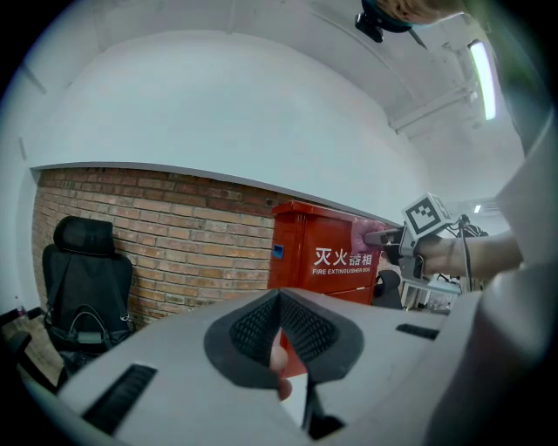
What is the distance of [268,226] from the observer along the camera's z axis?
2.412 ft

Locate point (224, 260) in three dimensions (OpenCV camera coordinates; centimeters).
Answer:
(-27.8, 19.3, 64.2)

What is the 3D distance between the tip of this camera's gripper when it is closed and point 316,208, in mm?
227

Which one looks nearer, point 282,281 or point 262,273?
point 282,281

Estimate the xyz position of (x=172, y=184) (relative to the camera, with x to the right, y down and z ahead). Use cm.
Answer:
(-55.1, -20.6, 56.3)

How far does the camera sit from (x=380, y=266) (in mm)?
1140

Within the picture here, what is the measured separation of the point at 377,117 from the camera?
1039mm

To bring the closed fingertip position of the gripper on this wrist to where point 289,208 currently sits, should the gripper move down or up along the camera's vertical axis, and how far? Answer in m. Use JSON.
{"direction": "up", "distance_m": 0.089}

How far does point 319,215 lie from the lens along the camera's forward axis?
308 millimetres

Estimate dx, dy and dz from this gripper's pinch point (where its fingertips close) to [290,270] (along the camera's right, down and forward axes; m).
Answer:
(0.021, 0.053, 0.180)

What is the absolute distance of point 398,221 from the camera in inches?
40.49

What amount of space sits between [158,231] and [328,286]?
77.9 cm

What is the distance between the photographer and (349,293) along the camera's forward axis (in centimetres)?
33.4

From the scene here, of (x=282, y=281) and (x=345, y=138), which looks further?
(x=345, y=138)

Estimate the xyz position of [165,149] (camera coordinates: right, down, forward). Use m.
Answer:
(-0.492, -0.325, 0.424)

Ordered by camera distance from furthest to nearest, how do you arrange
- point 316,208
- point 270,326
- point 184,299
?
point 184,299 → point 316,208 → point 270,326

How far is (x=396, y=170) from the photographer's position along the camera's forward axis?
1.066 m

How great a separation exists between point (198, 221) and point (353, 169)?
100.4 centimetres

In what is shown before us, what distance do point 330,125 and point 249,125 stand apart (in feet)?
1.822

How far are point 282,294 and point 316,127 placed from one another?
0.911 metres

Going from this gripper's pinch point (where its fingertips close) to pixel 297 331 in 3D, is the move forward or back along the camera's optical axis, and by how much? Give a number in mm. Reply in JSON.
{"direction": "back", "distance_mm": 30}

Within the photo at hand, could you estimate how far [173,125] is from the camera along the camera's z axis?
1.388 ft

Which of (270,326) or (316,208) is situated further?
(316,208)

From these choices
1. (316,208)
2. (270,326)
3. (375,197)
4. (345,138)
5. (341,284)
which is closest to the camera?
(270,326)

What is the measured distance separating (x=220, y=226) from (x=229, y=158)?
331 mm

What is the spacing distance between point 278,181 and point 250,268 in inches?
18.73

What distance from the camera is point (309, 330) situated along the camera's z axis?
70 millimetres
